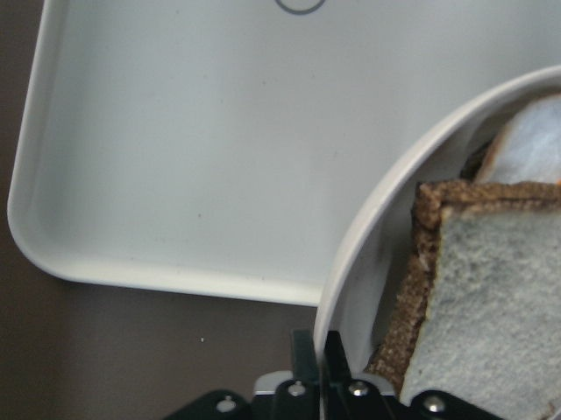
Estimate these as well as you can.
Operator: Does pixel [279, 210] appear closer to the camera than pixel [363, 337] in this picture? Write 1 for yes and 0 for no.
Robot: 0
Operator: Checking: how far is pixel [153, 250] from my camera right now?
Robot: 8.8 in.
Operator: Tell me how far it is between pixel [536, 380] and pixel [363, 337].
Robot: 2.8 in.
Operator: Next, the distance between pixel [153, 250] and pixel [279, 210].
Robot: 3.0 in.
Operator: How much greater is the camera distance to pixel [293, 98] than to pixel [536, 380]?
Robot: 2.5 in.
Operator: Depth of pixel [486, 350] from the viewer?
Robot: 6.0 in.
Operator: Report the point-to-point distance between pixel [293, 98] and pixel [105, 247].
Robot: 5.2 in.
